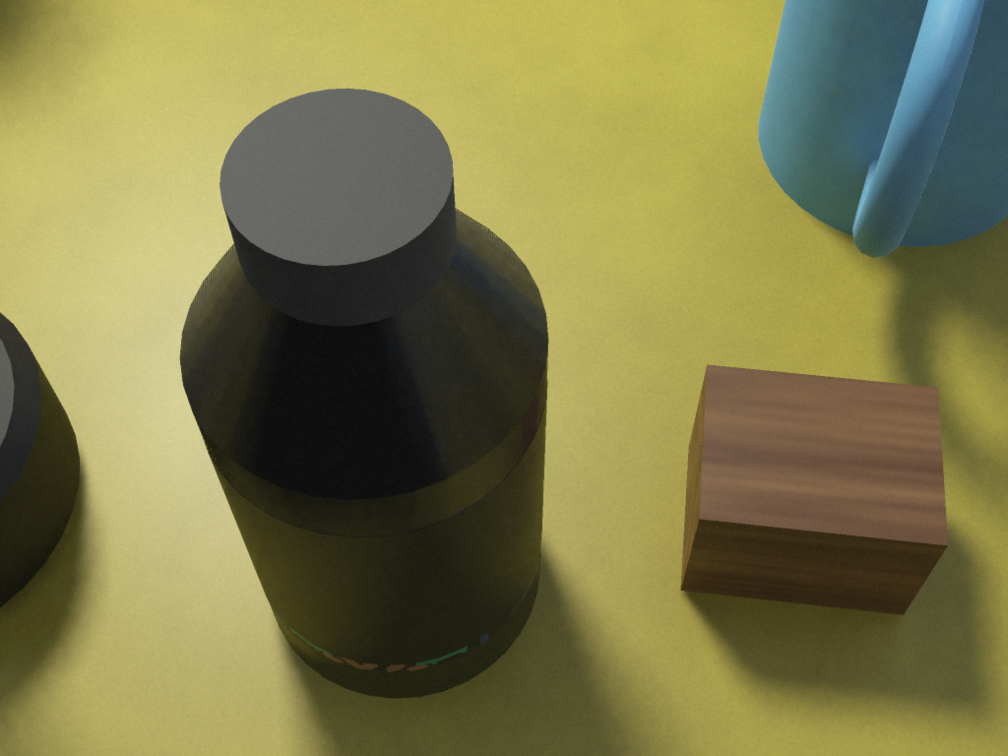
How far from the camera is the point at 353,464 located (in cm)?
18.3

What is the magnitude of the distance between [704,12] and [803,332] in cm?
10.7

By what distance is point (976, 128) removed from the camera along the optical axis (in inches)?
11.08

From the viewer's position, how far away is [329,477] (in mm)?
184

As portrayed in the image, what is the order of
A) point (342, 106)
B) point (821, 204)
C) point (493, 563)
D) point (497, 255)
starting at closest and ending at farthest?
point (342, 106) < point (497, 255) < point (493, 563) < point (821, 204)

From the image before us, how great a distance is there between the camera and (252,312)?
7.06 inches

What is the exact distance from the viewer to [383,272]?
0.541 ft

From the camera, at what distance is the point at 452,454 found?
186 mm

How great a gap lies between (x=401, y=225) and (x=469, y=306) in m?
0.022

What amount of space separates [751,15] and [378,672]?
0.212 m

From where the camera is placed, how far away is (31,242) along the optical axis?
318mm

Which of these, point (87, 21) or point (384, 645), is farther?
point (87, 21)

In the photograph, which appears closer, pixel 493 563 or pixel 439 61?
pixel 493 563

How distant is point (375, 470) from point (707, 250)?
0.154 metres

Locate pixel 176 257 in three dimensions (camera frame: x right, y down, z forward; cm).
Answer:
(-7.8, -2.9, 31.6)

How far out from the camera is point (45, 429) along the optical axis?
0.258 metres

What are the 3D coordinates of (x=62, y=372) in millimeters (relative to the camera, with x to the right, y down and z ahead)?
(-100, -1, 298)

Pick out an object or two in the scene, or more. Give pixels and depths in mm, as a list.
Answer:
- bottle (372, 396): 179 mm
